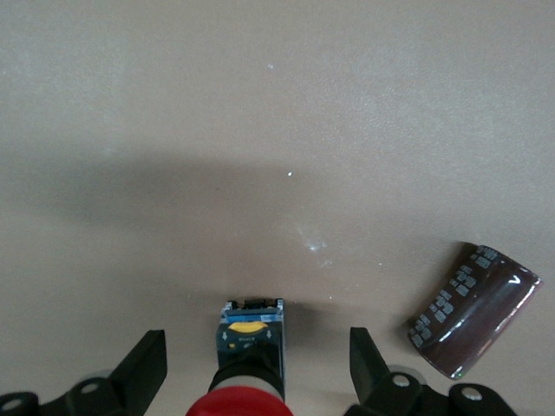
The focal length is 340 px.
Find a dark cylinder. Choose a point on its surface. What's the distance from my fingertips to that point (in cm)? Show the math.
Where the fingertips would meet: at (259, 338), depth: about 16.4 cm
Dark cylinder: at (472, 311), depth: about 15.5 cm
Forward = object depth - fingertip depth = 15.5 - 16.4 = -0.9 cm
Right of the fingertips: about 9.9 cm
Down from the fingertips: about -1.6 cm
Distance = sqrt(forward^2 + right^2 + down^2) = sqrt((-0.9)^2 + 9.9^2 + (-1.6)^2) = 10.1 cm
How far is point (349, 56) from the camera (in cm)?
15.4
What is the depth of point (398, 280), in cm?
17.3
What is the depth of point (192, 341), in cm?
17.8
